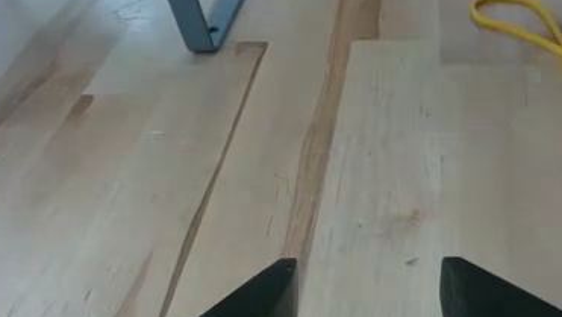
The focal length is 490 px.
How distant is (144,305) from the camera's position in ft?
0.545

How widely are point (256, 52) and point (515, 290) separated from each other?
200 millimetres

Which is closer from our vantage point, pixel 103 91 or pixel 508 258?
pixel 508 258

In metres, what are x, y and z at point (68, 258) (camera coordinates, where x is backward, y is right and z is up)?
(-0.186, -0.078, -0.037)

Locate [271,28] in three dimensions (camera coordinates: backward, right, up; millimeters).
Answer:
(-273, -4, 70)

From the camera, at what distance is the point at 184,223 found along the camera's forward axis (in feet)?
0.617

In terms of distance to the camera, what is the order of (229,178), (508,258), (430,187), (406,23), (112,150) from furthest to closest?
(406,23), (112,150), (229,178), (430,187), (508,258)

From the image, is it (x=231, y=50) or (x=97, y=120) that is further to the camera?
(x=231, y=50)

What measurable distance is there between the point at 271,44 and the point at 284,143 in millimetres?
75

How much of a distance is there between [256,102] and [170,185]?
5.7cm

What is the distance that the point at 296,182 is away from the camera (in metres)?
0.193

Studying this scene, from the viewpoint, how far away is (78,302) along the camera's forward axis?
0.172m

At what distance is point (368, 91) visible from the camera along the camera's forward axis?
22.3 centimetres

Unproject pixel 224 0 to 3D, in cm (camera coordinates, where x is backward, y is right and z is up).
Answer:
(-29.6, -3.2, 9.1)

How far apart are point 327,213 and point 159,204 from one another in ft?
0.220

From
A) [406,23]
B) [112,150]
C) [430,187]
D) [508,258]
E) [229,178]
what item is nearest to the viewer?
[508,258]

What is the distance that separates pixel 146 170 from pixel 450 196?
124 mm

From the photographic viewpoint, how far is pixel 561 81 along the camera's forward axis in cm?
20.7

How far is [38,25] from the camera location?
318 mm

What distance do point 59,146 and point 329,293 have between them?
0.481 feet

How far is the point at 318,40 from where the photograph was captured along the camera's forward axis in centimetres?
25.8

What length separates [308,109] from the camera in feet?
0.725

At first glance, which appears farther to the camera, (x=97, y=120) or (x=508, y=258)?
(x=97, y=120)
